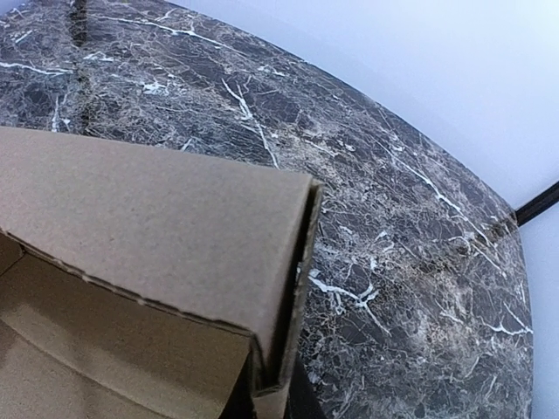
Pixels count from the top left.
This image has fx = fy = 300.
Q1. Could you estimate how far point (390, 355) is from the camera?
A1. 25.4 cm

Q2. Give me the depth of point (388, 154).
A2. 41.5 cm

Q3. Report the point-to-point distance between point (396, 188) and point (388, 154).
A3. 6.1 cm

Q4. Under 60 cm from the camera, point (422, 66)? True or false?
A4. true

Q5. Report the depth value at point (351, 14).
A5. 41.5 cm

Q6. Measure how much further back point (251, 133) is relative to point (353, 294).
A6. 6.1 cm

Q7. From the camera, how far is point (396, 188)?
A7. 38.2 cm

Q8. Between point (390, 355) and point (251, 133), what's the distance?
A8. 28.1 cm

